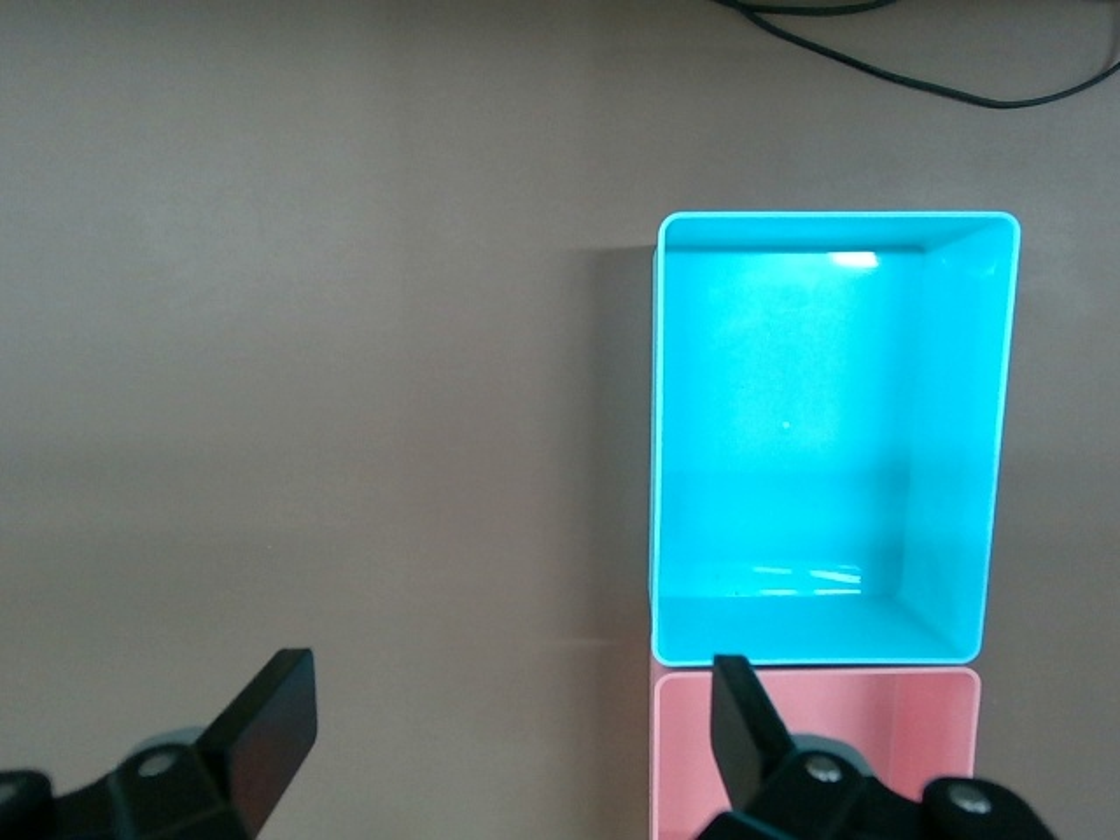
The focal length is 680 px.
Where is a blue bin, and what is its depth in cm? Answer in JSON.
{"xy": [833, 345], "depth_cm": 55.2}
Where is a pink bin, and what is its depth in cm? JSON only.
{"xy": [907, 718], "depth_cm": 57.3}
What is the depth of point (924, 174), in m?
0.534
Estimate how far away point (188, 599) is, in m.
0.585
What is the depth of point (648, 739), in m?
0.598
